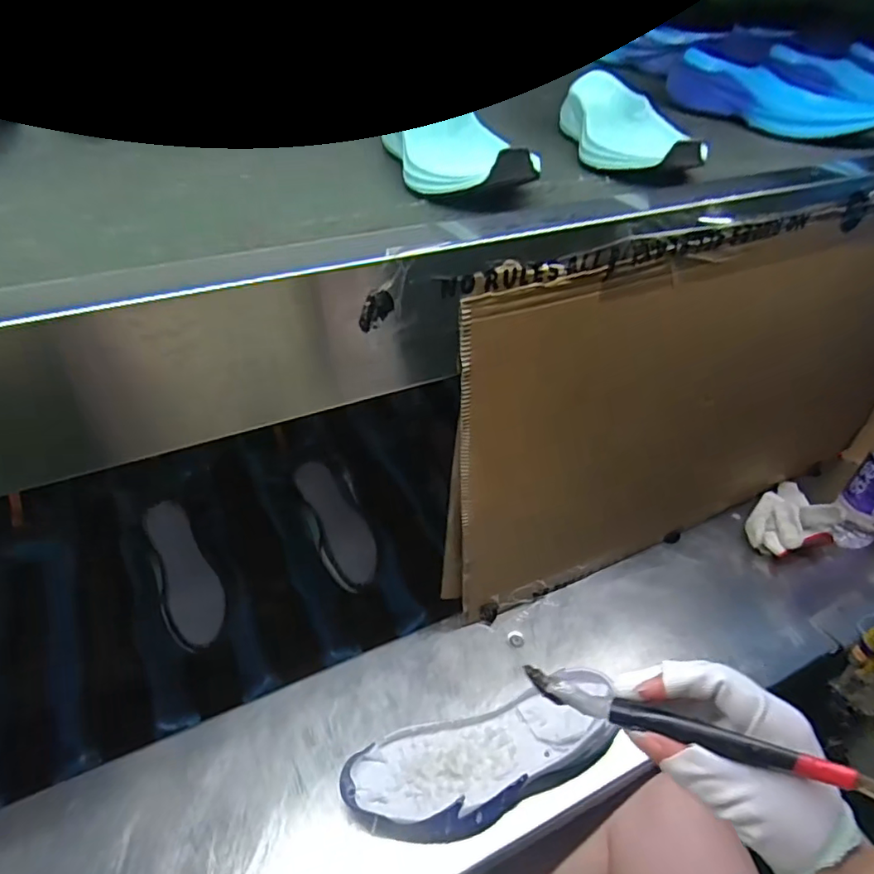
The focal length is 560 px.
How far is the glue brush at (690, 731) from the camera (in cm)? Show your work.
Opposite edges: (523, 668), (853, 791)
Actual size parallel to the image plane ~ 19.3 cm
Apparent size = sqrt((853 - 523)**2 + (791 - 668)**2) = 352 px
Depth = focal length * actual size / apparent size = 560 * 19.3 / 352 = 30.7 cm
